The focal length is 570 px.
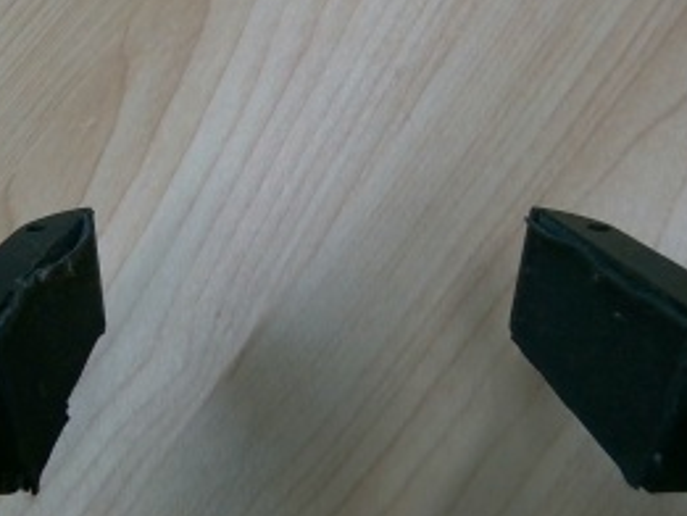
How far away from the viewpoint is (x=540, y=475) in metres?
0.11

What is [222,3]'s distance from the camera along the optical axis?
15.4cm

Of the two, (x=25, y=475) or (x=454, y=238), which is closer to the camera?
(x=25, y=475)

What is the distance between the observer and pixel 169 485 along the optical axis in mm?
115

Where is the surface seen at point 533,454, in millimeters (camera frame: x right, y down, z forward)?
(34, 36, 109)

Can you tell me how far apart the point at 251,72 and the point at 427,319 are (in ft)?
0.25

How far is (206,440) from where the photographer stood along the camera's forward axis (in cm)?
11.7

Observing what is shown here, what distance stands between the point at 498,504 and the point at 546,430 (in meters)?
0.02

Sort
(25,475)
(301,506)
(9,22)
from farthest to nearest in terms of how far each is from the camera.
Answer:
(9,22)
(301,506)
(25,475)

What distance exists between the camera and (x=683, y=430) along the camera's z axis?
2.90 inches

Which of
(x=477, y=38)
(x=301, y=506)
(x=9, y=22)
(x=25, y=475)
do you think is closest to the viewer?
(x=25, y=475)

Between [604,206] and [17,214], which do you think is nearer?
[604,206]

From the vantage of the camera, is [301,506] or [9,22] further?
[9,22]

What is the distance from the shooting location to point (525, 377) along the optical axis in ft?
0.37

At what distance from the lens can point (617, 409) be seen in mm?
81

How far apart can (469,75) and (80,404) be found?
0.12m

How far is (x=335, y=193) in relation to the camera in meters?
0.13

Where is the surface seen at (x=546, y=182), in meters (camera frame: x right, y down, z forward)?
(0.041, -0.016, 0.124)

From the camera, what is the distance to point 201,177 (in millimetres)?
137

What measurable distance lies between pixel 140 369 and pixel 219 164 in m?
0.05

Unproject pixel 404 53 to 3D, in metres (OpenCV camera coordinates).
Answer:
(0.014, -0.049, 0.139)

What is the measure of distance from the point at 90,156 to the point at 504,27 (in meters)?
0.11
